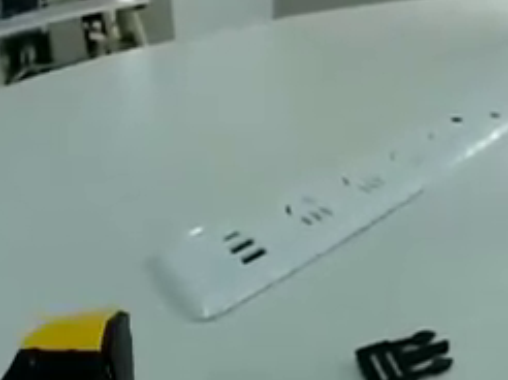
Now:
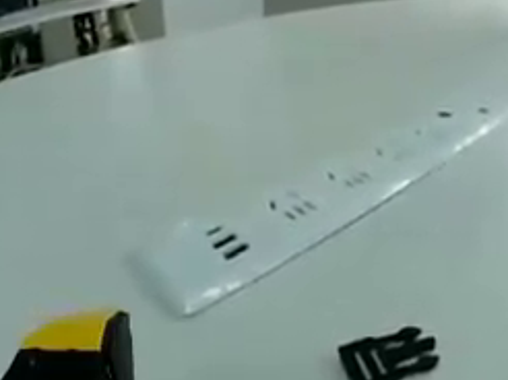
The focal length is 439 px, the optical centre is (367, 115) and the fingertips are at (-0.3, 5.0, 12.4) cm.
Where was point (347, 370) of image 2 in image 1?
[364, 373]
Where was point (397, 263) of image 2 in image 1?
[411, 267]
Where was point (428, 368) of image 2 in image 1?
[441, 371]
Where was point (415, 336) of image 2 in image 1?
[429, 339]
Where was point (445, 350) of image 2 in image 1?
[457, 352]
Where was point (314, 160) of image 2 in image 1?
[327, 164]
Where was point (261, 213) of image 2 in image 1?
[277, 218]
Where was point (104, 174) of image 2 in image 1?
[117, 178]
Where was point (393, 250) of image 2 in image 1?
[407, 255]
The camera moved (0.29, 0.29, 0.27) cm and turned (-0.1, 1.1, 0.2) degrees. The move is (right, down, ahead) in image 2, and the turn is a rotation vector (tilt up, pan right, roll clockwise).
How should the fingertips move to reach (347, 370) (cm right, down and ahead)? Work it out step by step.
Same point in image 1: (364, 373)
Lens distortion: too large to triangulate
Depth ~ 12.9 cm
Right of the camera ~ -0.7 cm
Down from the camera ~ 8.6 cm
From the fingertips = (right, down, depth) - fingertips = (-0.7, 8.6, 12.9) - (-0.3, 5.0, 12.4) = (-0.4, 3.6, 0.5) cm
If I closed now, would that point be between the fingertips? no
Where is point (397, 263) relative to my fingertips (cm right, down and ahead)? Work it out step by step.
Same point in image 1: (411, 267)
Lens distortion: small
Without the rotation = (411, 267) rotated by (0.1, -1.1, -0.2) degrees = (403, 266)
Shift in x = 403 - 397 = 6 px, too small to triangulate
Depth ~ 18.8 cm
Right of the camera ~ 1.3 cm
Down from the camera ~ 6.6 cm
From the fingertips = (right, down, depth) - fingertips = (1.3, 6.6, 18.8) - (-0.3, 5.0, 12.4) = (1.6, 1.6, 6.4) cm
If I closed now, would that point be between the fingertips? no
